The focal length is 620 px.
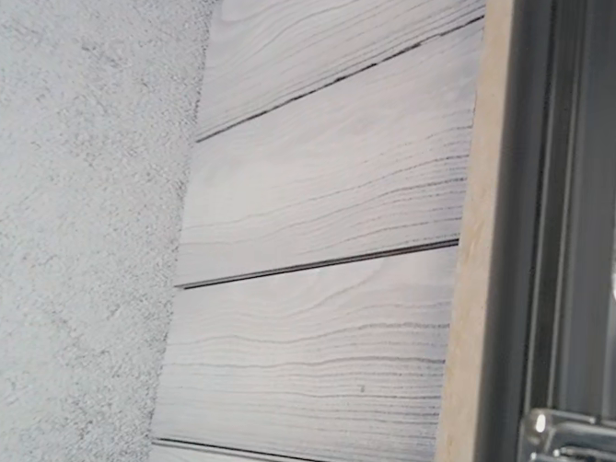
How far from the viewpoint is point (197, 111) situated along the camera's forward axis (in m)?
0.623

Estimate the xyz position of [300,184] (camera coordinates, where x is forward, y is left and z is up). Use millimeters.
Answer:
(608, 1, 39)

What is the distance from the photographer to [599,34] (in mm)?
106

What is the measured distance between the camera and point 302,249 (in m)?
0.606

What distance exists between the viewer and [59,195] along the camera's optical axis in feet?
1.972

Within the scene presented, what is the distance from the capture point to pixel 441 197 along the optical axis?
0.609 metres

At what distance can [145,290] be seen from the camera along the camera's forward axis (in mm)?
614

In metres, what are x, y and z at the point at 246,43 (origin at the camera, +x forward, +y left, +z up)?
(0.613, 0.047, 0.158)

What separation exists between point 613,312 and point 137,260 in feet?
1.811

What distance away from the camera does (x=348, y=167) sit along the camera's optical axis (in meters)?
0.610

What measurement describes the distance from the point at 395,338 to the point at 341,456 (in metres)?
0.113

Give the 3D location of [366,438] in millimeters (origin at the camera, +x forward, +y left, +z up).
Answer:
(596, -57, -185)

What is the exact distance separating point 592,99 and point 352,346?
51.3 cm

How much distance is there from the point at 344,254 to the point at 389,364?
107 millimetres

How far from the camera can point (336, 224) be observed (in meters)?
0.607

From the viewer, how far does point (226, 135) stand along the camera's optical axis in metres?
0.610

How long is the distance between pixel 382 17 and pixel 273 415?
1.204 feet

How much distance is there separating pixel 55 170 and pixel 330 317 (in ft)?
0.810
